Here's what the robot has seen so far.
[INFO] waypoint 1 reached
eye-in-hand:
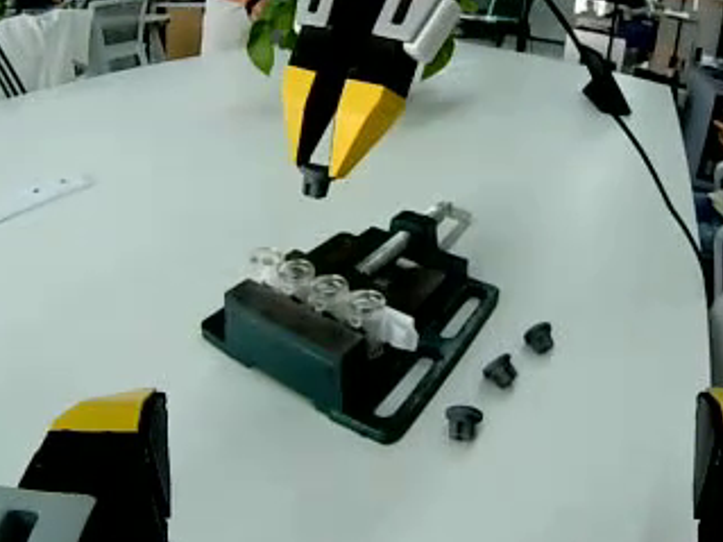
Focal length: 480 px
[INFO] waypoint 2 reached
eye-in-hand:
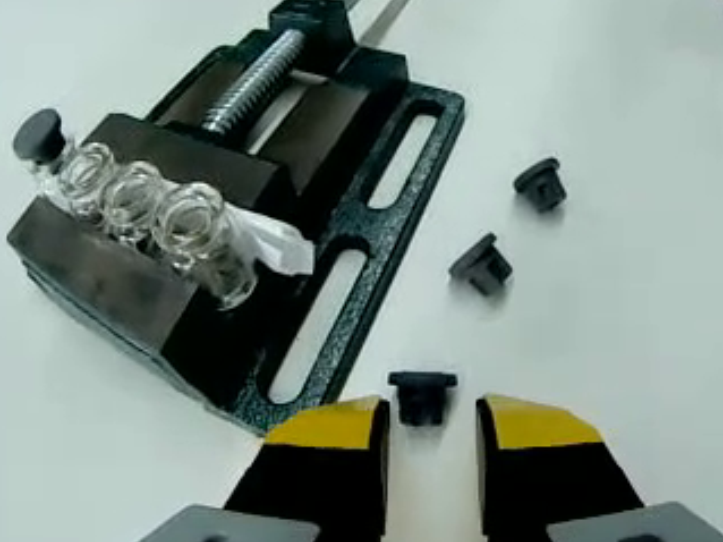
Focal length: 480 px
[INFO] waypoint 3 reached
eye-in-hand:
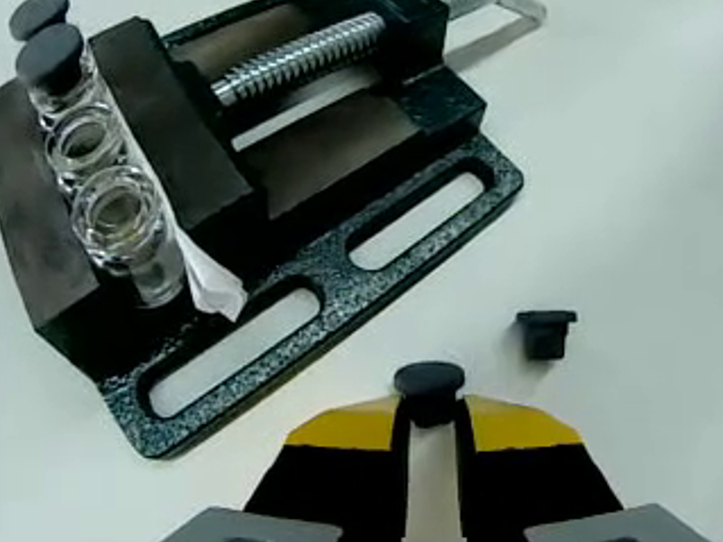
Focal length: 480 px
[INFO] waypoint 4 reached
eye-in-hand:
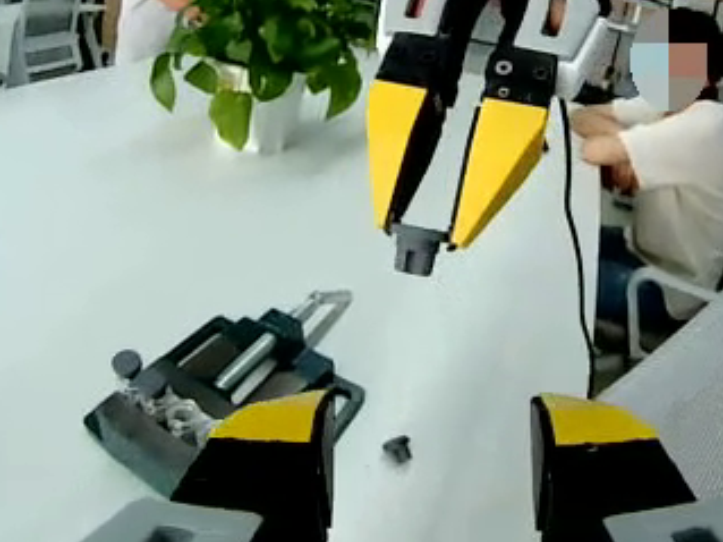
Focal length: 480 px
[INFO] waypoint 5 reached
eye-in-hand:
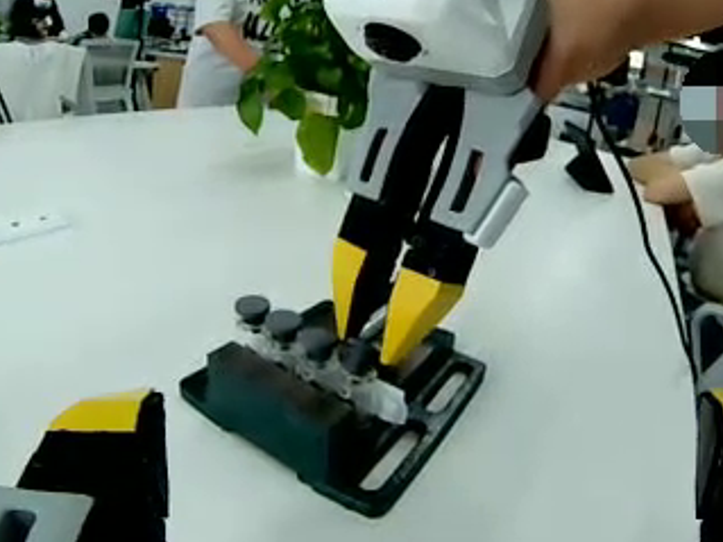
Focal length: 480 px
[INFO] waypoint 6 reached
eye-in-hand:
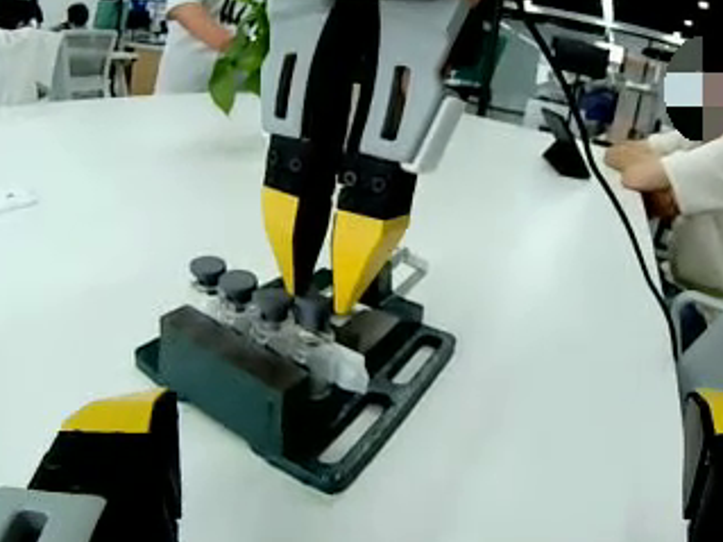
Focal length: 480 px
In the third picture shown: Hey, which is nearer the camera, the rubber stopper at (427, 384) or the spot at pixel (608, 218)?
The rubber stopper at (427, 384).

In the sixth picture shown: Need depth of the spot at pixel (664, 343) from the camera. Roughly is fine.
0.33 m.

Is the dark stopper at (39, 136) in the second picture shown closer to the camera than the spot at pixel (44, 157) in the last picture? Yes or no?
Yes.

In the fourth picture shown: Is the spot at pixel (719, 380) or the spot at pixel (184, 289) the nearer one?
The spot at pixel (719, 380).

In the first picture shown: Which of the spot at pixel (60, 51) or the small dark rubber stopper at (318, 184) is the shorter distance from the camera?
The small dark rubber stopper at (318, 184).

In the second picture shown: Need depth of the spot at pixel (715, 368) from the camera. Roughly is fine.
0.12 m.

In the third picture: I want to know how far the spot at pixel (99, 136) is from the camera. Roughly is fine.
0.10 m.

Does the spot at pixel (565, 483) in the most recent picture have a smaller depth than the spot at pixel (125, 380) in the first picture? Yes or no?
Yes.

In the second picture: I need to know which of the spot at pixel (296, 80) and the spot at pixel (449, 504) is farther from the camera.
The spot at pixel (296, 80).

